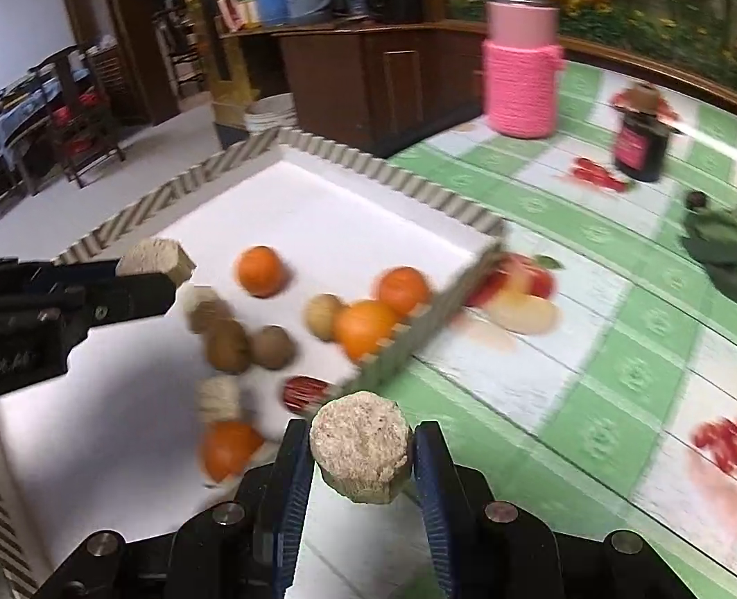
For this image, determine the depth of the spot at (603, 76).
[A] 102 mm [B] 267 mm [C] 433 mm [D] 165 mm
C
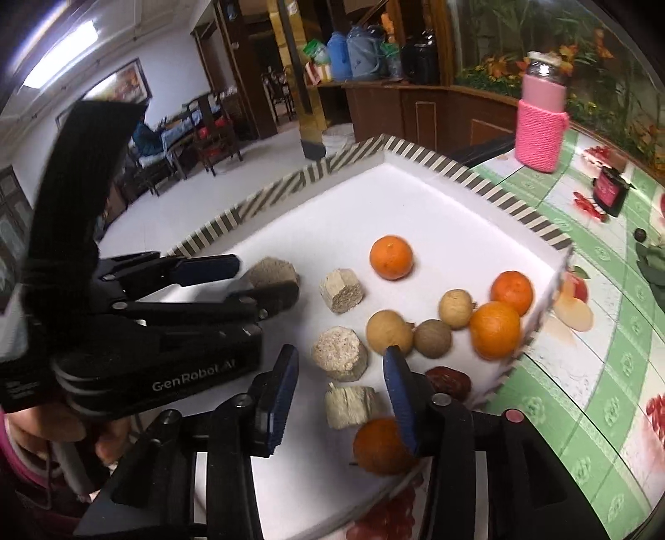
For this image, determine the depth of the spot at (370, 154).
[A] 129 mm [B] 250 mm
B
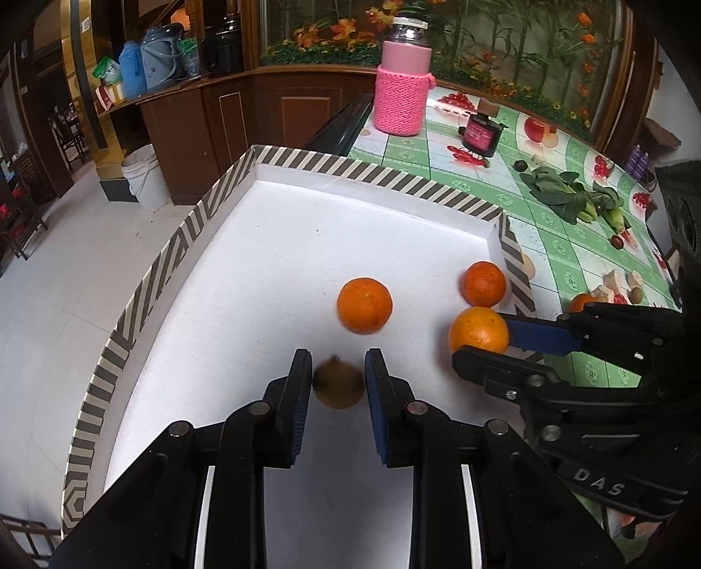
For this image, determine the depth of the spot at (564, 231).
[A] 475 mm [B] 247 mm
B
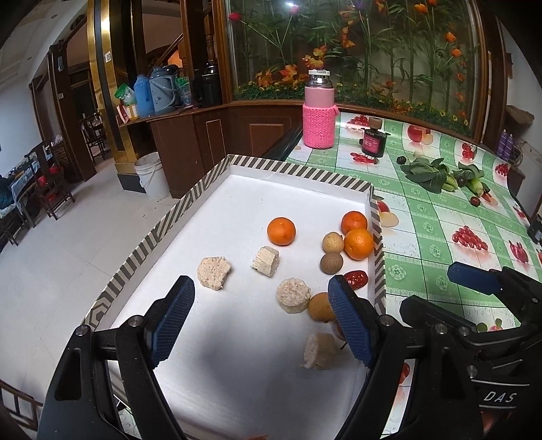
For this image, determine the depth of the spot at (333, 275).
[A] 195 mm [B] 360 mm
A
